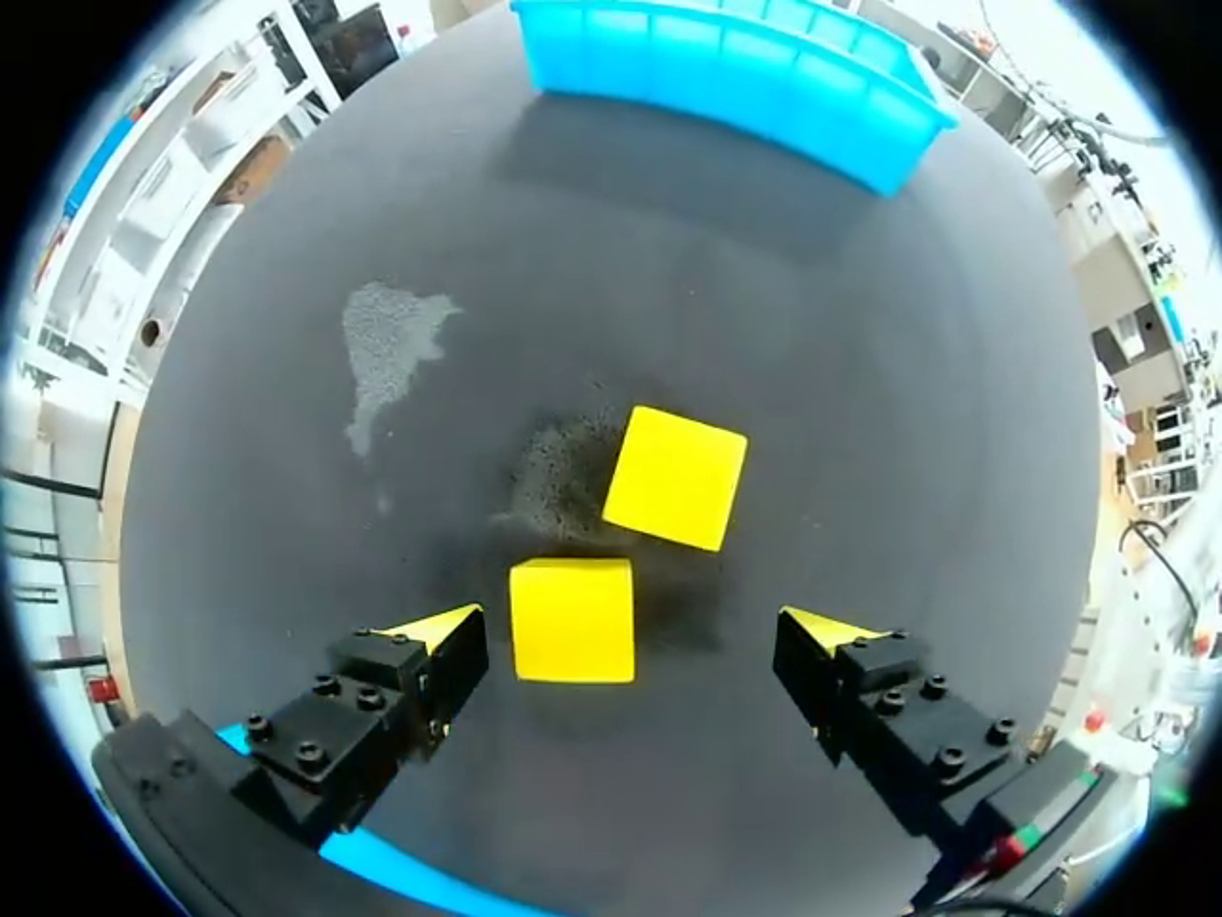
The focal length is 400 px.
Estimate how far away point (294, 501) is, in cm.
12.2
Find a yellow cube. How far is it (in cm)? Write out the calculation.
Position in the image: (680, 467)
Endpoints: (619, 462), (734, 495)
Size in the image = sqrt((734 - 619)^2 + (495 - 462)^2) = 120 px
Physical size ≈ 3.0 cm
Depth = focal length * physical size / size in the image = 400 * 3.0 / 120 = 10.0 cm
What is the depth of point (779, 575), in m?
0.12
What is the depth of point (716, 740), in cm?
11.5
